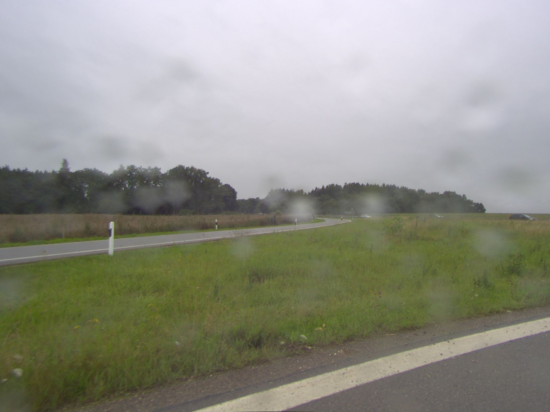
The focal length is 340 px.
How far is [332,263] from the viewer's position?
8535 mm

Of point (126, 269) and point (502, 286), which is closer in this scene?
point (502, 286)

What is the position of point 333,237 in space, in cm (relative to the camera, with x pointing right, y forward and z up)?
(243, 1396, -125)

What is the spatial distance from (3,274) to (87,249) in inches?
150

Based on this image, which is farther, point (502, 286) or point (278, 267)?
point (278, 267)

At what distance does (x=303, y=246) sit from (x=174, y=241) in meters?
5.90

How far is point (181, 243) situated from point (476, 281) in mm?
10482

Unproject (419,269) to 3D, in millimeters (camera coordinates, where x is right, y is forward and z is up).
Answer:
(3492, 8150, -1474)

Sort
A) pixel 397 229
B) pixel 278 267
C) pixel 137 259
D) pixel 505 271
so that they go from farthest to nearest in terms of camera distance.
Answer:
pixel 397 229 → pixel 137 259 → pixel 505 271 → pixel 278 267

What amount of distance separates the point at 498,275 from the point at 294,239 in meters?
7.18

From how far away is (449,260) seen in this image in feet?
30.1

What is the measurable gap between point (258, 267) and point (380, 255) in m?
3.63

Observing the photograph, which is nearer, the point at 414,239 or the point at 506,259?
the point at 506,259

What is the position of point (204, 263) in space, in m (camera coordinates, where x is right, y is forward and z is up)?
(-1.83, 8.77, -1.44)

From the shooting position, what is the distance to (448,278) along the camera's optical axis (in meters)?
7.62

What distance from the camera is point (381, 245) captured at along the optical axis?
37.8 ft

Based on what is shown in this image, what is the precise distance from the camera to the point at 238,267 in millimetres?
7766

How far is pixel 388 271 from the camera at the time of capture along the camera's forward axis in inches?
300

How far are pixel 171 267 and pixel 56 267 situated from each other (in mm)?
2537

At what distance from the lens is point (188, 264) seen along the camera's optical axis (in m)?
8.85

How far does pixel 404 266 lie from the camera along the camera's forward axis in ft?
27.6

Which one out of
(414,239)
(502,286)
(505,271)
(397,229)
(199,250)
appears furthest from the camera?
(397,229)

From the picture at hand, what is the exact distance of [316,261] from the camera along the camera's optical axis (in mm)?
8402
